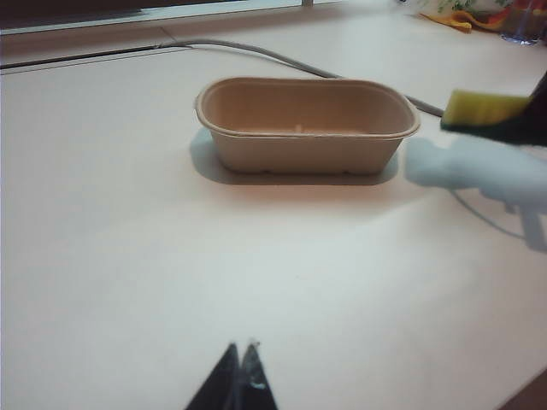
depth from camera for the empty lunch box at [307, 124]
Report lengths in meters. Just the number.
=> 0.384
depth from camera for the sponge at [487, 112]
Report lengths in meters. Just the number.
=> 0.304
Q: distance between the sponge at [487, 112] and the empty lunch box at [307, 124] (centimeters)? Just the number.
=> 15.7
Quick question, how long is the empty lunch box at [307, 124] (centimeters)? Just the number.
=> 17.1
